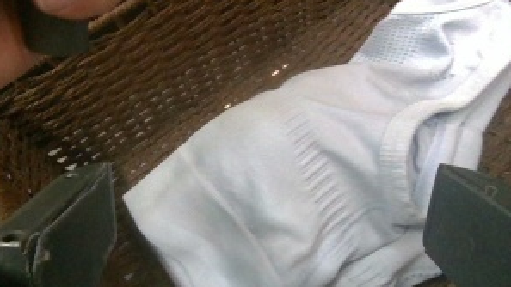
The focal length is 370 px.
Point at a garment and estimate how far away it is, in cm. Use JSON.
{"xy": [289, 193], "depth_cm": 20.5}
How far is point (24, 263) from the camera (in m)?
0.060
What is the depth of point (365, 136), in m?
0.199
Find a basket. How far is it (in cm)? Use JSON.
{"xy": [248, 21], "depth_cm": 31.8}
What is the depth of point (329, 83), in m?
0.230
